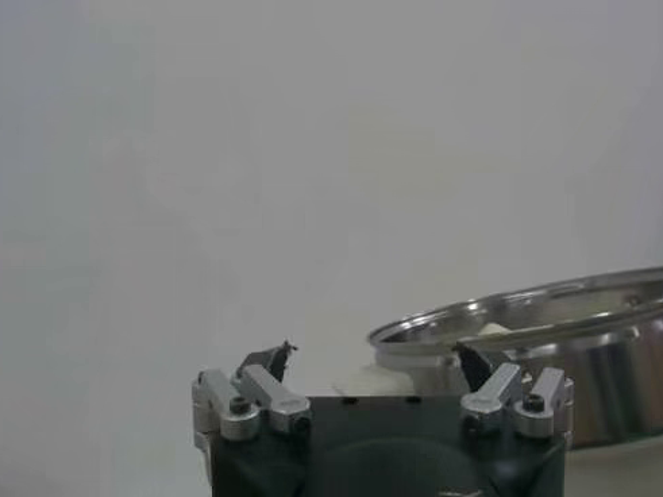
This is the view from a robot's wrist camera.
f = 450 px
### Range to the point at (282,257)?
Approximately 0.702 m.

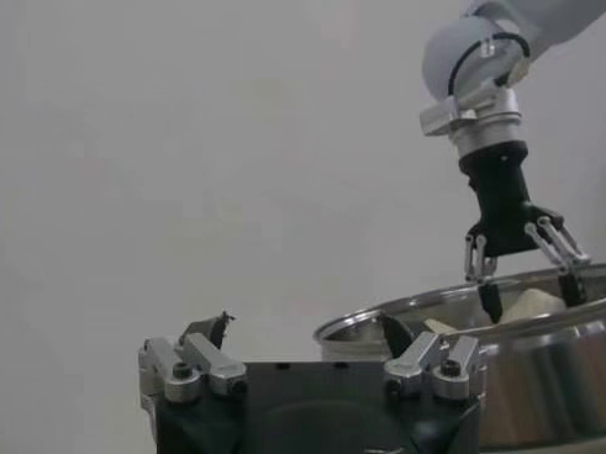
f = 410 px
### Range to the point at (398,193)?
Approximately 0.737 m.

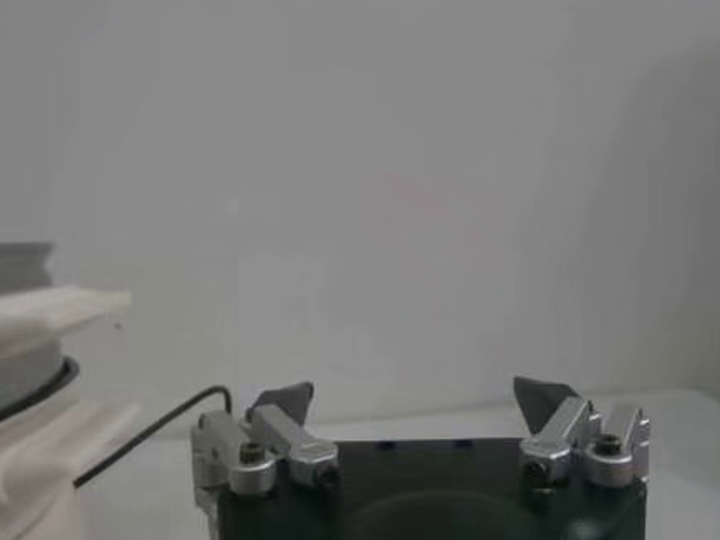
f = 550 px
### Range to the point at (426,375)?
Approximately 0.589 m.

